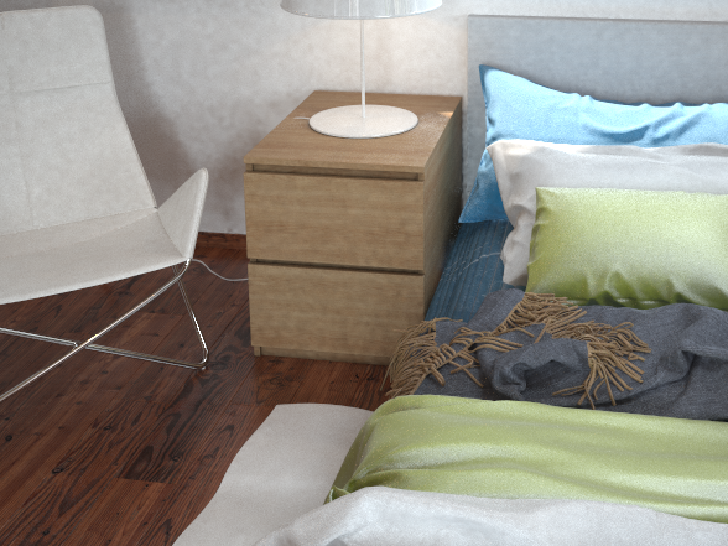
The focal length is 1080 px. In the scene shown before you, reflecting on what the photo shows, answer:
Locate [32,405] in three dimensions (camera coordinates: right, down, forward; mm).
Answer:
(-741, 285, 2582)

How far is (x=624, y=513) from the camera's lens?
4.97ft

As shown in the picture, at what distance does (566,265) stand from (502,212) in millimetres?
497

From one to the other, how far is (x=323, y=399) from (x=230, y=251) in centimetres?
90

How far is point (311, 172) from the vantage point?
253cm

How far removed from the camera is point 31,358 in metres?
2.78

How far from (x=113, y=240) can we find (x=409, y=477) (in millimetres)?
1322

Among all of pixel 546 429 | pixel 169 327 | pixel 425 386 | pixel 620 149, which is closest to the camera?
pixel 546 429

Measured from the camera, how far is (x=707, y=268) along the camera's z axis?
215 cm

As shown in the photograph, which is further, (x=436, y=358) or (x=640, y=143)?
(x=640, y=143)

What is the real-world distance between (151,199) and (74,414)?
0.57 meters

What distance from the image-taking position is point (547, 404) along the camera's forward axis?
1.86m

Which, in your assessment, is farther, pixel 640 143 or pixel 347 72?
pixel 347 72

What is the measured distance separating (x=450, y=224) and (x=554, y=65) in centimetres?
52

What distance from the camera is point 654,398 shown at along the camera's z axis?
1829 mm

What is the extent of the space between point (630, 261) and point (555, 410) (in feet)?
1.72

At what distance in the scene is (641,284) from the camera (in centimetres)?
217

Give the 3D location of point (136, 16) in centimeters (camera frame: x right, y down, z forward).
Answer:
(-67, -74, 312)

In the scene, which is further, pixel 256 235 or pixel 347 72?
pixel 347 72

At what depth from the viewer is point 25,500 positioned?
227 centimetres

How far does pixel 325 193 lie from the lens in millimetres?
2517

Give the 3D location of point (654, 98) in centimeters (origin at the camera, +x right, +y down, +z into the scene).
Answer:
(78, -46, 284)

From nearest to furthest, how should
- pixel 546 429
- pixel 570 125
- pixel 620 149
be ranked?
pixel 546 429, pixel 620 149, pixel 570 125
